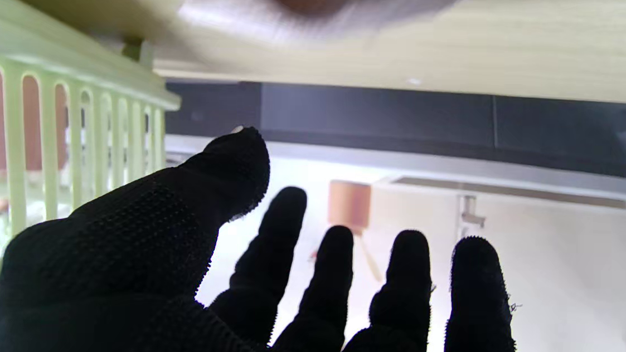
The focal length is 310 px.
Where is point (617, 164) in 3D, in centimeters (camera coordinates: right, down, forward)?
(43.8, -1.7, 45.5)

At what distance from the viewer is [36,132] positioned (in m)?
0.17

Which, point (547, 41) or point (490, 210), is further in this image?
point (490, 210)

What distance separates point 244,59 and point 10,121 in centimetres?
22.8

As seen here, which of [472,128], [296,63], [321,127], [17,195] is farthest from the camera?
[321,127]

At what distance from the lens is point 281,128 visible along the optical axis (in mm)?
530

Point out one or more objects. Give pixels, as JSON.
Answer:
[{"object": "cloth", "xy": [309, 1]}]

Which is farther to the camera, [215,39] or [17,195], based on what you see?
[215,39]

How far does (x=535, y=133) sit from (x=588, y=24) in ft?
0.95

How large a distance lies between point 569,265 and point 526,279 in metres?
0.06

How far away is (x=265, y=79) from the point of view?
1.365 feet

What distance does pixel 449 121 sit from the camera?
1.488ft

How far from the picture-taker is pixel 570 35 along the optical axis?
21.2 cm

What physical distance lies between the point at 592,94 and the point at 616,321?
0.35 meters

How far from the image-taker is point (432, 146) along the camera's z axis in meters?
0.47

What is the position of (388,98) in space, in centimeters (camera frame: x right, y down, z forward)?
(11.3, -11.7, 46.5)

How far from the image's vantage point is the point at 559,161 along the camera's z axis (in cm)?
45.4

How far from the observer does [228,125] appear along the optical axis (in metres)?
0.55
